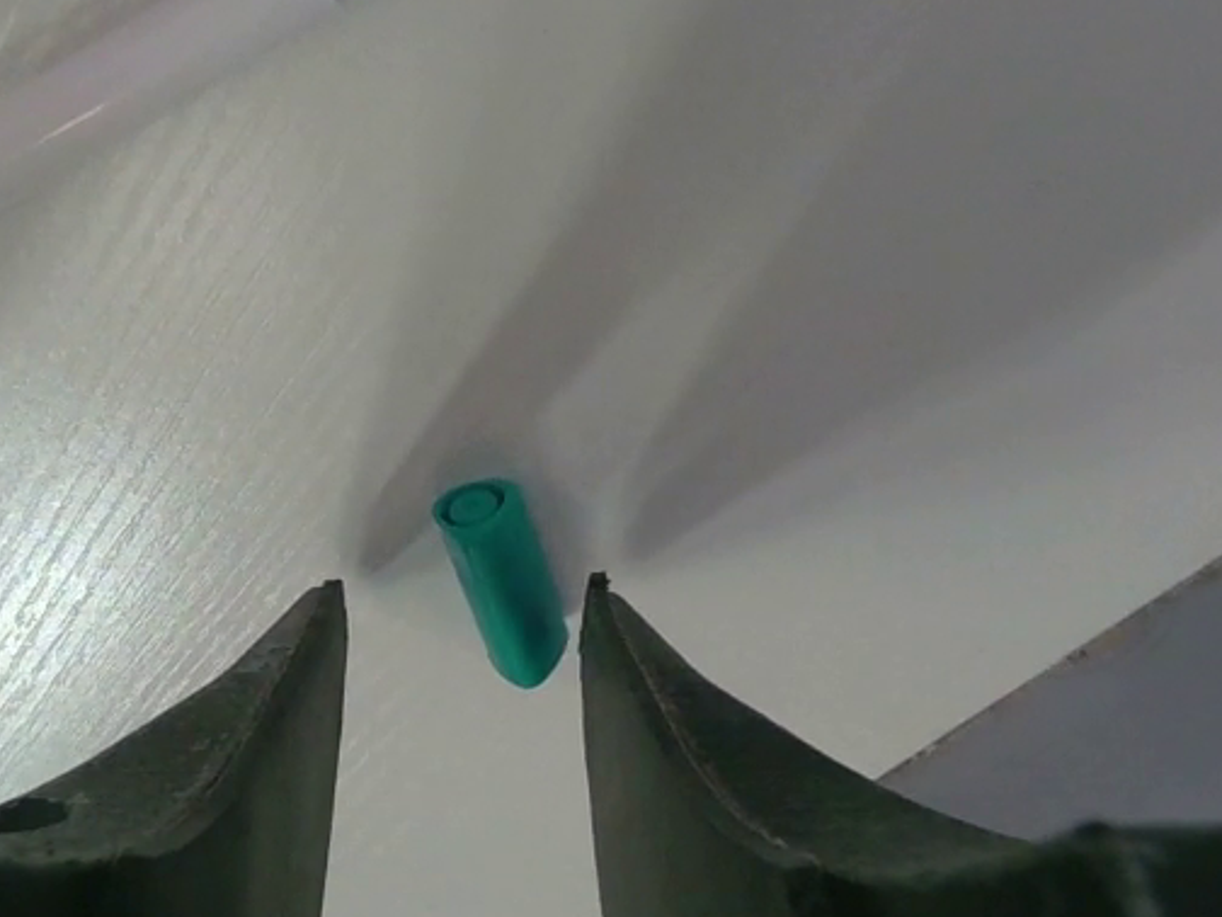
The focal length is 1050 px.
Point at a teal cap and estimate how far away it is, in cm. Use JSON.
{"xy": [483, 510], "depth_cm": 14.2}
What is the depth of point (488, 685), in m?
0.172
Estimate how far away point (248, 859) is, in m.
0.078
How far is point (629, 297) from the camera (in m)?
0.130
